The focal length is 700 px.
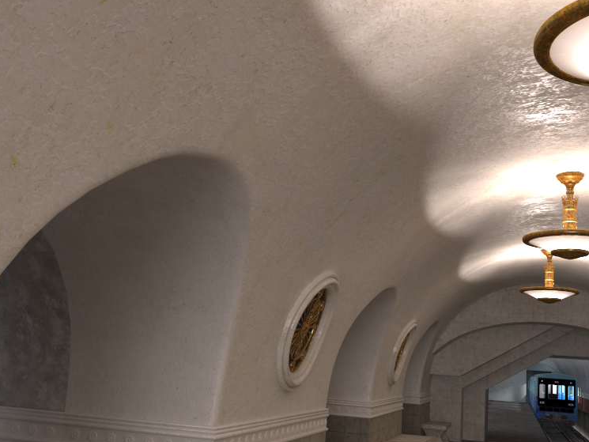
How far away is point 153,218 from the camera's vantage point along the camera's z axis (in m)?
4.98

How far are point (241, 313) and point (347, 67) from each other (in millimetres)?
2111

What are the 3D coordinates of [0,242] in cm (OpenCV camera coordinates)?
(-118, 9, 286)

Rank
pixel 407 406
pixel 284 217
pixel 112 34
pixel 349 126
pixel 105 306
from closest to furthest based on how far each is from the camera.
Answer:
pixel 112 34
pixel 349 126
pixel 284 217
pixel 105 306
pixel 407 406

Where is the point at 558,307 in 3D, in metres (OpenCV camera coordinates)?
(6.28, 2.07, 16.39)

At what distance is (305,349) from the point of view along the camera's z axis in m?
7.32

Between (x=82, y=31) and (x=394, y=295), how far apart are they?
7934mm

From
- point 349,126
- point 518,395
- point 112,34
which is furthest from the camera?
point 518,395

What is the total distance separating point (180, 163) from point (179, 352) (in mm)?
1825

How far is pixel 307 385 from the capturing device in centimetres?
744

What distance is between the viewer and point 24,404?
576 centimetres

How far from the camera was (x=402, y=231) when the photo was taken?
787 centimetres

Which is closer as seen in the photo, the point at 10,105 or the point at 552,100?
the point at 10,105

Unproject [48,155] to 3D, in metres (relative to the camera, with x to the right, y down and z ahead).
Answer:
(-1.00, -0.27, 2.90)

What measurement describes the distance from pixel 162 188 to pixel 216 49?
1.53 meters

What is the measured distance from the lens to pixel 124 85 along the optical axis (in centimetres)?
304

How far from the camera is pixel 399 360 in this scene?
506 inches

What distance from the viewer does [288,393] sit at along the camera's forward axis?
687 cm

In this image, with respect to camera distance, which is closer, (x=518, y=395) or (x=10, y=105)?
(x=10, y=105)

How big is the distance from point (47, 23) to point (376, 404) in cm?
967

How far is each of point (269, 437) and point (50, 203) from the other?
13.1ft

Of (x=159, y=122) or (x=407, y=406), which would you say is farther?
(x=407, y=406)

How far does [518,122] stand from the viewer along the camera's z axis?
6.09m
